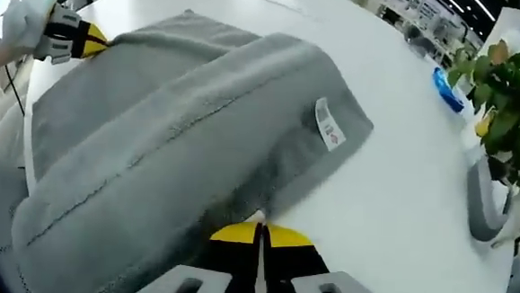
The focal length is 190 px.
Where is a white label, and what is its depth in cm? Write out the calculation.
Position in the image: (328, 123)
Endpoints: (316, 102), (337, 146)
Span in pixels = √((337 − 316)² + (146 − 102)²) = 49 px
Actual span ≈ 4.5 cm
Distance = focal length × actual span / span in pixels = 190 × 4.5 / 49 = 17.4 cm
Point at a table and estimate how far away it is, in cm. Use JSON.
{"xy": [395, 202], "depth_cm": 14.2}
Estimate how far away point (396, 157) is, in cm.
17.4
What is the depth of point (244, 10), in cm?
32.8
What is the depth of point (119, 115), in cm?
14.1
